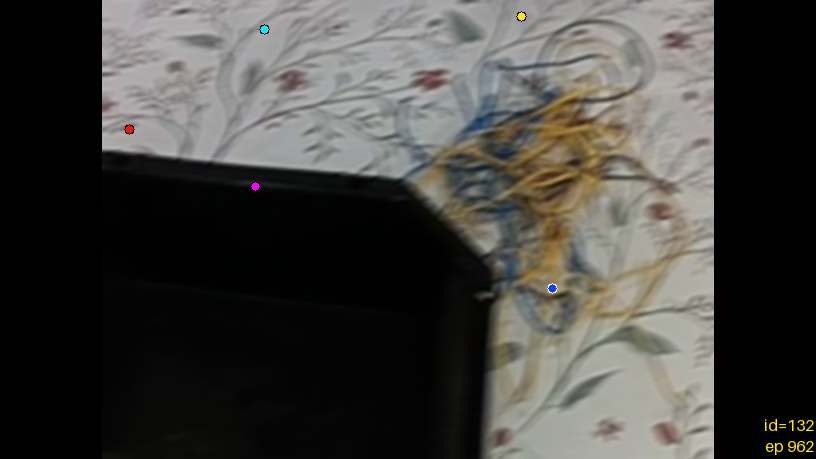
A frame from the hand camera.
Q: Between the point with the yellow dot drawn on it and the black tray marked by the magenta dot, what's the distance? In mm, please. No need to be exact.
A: 246 mm
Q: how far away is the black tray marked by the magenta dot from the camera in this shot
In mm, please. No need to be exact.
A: 261 mm
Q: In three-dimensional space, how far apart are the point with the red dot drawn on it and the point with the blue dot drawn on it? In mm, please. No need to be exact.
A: 231 mm
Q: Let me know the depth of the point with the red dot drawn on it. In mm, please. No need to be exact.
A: 379 mm
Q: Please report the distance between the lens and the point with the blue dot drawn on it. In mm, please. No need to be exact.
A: 333 mm
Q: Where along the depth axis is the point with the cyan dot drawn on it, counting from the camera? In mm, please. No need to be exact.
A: 426 mm
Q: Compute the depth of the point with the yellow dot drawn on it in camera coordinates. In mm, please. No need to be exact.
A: 443 mm
